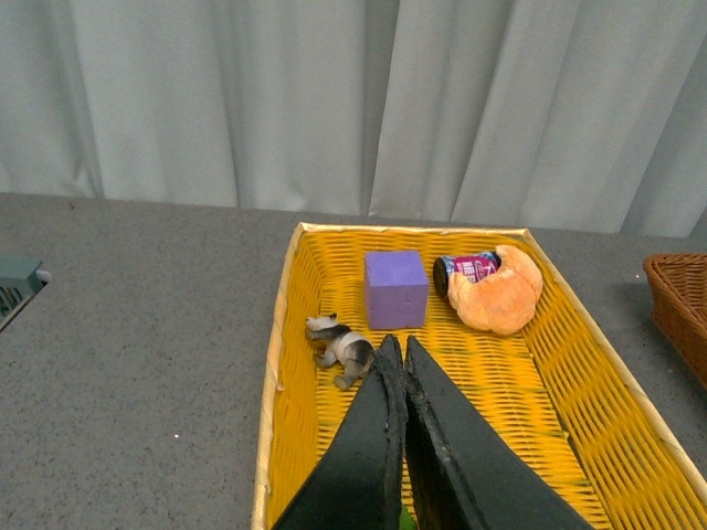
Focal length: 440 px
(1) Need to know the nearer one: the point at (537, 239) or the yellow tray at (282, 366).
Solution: Pretty sure it's the yellow tray at (282, 366).
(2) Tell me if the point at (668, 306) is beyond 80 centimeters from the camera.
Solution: No
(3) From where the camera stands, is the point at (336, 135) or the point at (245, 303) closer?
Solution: I'd say the point at (245, 303).
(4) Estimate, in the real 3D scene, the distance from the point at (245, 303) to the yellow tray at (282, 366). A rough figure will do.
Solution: Somewhere around 17 centimeters.
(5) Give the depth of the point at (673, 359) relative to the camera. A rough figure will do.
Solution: Close to 46 centimeters.
